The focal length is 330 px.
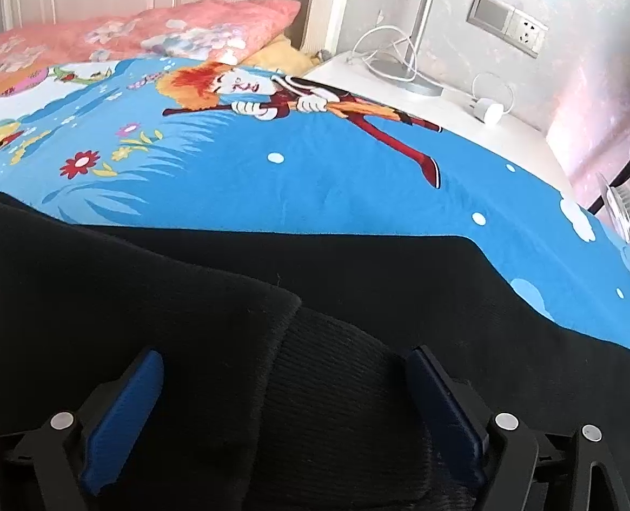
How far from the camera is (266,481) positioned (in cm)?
8.0

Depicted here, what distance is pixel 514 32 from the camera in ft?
1.60

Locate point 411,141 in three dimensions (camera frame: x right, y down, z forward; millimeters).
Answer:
(95, -111, 301)

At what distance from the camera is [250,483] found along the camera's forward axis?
79 mm

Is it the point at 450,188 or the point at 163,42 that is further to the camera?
the point at 163,42

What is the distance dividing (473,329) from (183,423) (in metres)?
0.13

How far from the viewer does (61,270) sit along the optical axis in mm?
99

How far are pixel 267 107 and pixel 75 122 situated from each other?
0.653 feet

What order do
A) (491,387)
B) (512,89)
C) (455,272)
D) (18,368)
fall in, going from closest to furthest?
(18,368) < (491,387) < (455,272) < (512,89)

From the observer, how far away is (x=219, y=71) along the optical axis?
0.35 m

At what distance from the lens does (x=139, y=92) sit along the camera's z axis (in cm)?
29.5

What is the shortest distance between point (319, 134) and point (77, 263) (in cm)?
22.3

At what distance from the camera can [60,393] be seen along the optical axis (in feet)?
0.27

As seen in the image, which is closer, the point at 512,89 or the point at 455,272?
the point at 455,272

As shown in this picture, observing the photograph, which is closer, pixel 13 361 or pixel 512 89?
pixel 13 361

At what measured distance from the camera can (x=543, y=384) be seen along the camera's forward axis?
5.12 inches

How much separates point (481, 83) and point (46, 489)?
0.82 metres

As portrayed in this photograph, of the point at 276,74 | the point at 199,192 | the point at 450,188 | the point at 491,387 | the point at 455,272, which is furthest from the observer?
the point at 276,74

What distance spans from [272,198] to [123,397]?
158mm

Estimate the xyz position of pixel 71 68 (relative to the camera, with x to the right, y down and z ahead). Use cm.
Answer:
(-38.6, -31.1, 36.6)

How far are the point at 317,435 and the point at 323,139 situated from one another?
23.5 cm

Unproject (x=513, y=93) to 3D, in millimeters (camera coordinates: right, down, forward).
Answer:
(451, -361, 583)

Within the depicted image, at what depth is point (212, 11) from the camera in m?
0.48
